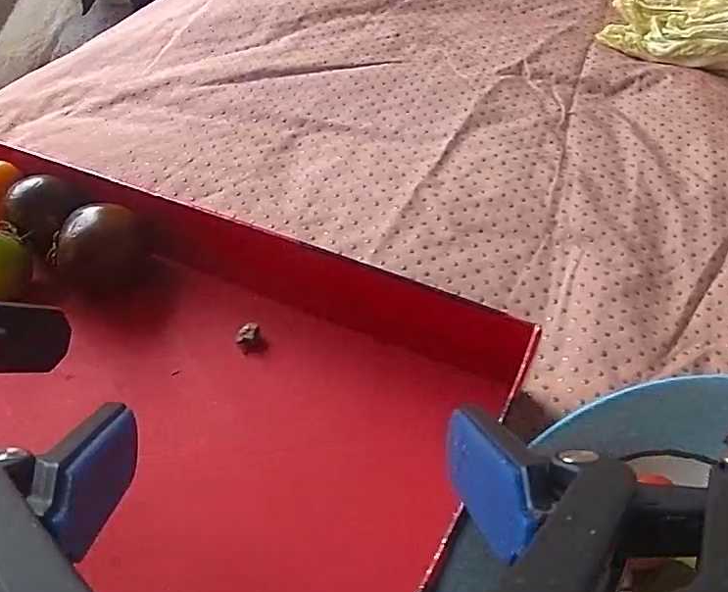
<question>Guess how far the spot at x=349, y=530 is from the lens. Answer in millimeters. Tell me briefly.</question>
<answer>The spot at x=349, y=530 is at a depth of 228 millimeters.</answer>
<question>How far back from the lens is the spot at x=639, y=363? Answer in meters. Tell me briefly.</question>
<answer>From the viewpoint of this photo, the spot at x=639, y=363 is 0.268 meters away.</answer>
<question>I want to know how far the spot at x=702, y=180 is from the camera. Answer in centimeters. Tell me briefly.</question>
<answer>The spot at x=702, y=180 appears at a camera distance of 34.0 centimeters.</answer>
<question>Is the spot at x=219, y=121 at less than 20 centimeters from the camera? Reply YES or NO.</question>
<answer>NO.</answer>
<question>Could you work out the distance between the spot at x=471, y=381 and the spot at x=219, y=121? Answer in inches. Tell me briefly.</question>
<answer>Measured point to point, the spot at x=471, y=381 and the spot at x=219, y=121 are 8.3 inches apart.</answer>
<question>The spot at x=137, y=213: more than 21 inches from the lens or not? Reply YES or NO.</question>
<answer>NO.</answer>
